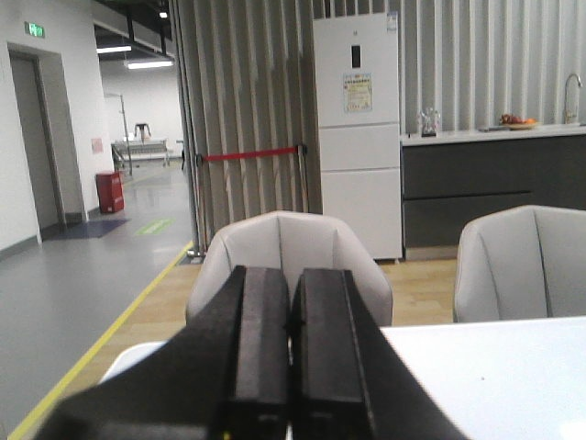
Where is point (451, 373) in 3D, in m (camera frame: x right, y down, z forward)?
(0.256, 0.246, 0.742)

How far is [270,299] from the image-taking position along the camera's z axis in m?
0.10

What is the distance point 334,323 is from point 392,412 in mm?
24

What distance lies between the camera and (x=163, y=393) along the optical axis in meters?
0.07

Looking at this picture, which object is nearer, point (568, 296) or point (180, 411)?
point (180, 411)

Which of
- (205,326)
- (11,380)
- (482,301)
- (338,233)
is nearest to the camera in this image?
(205,326)

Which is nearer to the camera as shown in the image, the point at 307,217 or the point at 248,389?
the point at 248,389

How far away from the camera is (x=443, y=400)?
2.214 feet

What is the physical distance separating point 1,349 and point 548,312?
2.72 metres

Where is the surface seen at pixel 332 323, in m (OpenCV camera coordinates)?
(0.008, 0.021, 0.093)

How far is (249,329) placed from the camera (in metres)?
0.09

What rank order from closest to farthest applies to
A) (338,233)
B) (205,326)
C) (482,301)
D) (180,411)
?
(180,411)
(205,326)
(482,301)
(338,233)

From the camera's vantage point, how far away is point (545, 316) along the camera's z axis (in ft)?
3.53

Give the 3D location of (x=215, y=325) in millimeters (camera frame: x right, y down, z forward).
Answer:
(-15, 20, 89)

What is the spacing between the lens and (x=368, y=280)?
43.69 inches

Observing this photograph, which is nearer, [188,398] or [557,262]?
[188,398]

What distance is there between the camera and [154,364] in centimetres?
7.6

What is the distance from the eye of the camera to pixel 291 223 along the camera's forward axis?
3.992 feet

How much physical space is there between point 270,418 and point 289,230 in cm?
113.8

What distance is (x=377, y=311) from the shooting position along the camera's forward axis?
1.09 m

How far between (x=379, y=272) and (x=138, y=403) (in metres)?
1.08

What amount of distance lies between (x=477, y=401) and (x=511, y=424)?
0.06 metres

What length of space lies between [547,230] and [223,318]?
117.4 centimetres
